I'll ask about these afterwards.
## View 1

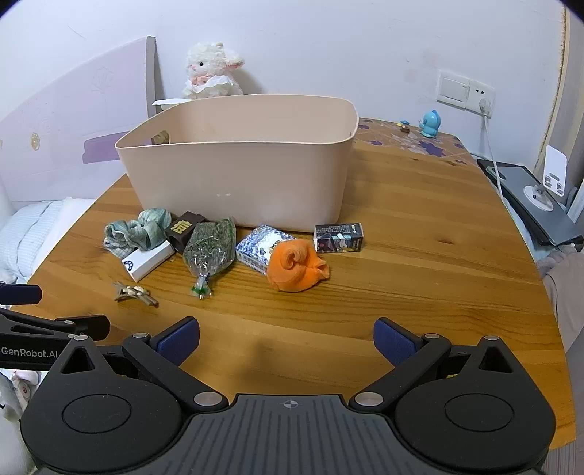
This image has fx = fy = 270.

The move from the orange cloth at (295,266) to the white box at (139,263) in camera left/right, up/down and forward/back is 175 mm left, 2 mm up and 29 mm forward.
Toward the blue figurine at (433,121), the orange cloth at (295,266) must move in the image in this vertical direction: up.
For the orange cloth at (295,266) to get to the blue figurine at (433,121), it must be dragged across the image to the right.
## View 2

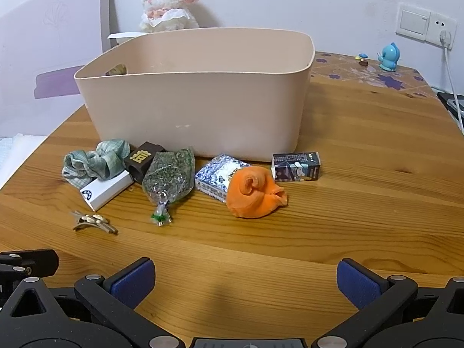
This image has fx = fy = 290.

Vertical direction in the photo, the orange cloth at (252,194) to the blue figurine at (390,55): up.
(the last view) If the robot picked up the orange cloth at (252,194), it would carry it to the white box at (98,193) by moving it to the left in the frame.
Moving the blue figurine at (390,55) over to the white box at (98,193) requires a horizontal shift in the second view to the left.
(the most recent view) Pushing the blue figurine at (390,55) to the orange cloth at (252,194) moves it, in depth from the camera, closer
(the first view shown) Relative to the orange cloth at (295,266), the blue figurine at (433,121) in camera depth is farther.
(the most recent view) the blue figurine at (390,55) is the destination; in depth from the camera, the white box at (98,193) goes farther
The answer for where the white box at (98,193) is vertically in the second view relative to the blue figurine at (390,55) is down.
